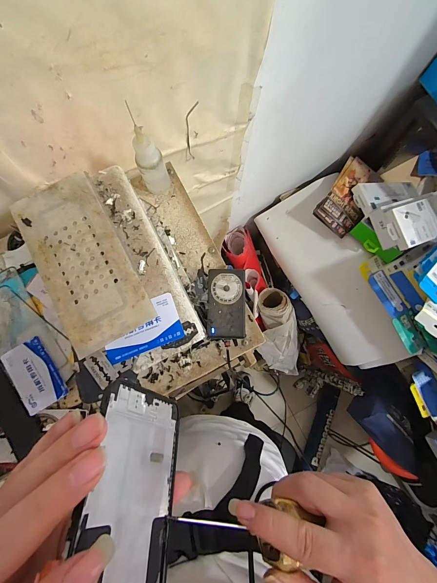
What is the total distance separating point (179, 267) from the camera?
385 millimetres

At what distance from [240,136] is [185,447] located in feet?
1.818

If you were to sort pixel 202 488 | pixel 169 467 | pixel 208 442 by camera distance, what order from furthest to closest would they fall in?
pixel 208 442
pixel 202 488
pixel 169 467

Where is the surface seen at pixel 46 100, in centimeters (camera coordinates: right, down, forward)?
(-20.5, -22.7, 32.2)

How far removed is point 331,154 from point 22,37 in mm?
764

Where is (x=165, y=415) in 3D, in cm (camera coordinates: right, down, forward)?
(-3.9, 9.1, 19.8)

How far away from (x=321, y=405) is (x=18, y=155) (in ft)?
4.629

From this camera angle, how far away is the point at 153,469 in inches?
6.82

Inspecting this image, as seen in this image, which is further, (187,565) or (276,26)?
(276,26)

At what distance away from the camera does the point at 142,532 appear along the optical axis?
154mm

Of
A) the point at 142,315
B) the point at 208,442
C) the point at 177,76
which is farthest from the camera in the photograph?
the point at 208,442

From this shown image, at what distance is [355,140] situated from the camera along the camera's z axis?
78.1cm

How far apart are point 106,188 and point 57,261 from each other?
0.393ft

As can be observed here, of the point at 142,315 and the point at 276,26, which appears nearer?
the point at 142,315

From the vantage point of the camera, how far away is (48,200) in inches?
10.46

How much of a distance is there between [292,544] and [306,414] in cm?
128.0

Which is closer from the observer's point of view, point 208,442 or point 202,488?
point 202,488

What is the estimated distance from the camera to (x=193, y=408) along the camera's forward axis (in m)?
1.293

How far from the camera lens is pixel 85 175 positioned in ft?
0.888

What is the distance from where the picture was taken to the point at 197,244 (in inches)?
15.44

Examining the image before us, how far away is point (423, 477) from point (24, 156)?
1.818 meters

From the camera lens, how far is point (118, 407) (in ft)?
0.523

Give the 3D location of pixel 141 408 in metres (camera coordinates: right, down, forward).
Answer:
(-0.050, 0.077, 0.177)
